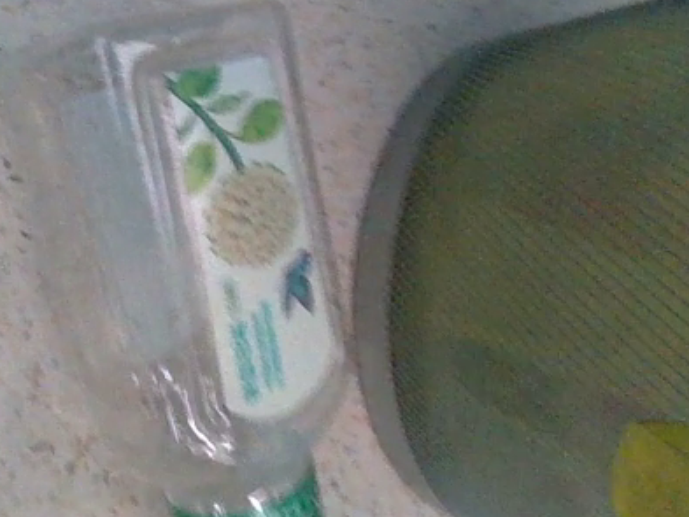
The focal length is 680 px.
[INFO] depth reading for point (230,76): 13 centimeters
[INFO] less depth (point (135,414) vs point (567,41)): Point (135,414)
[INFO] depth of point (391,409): 25 centimeters
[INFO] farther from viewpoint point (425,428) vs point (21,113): Point (425,428)
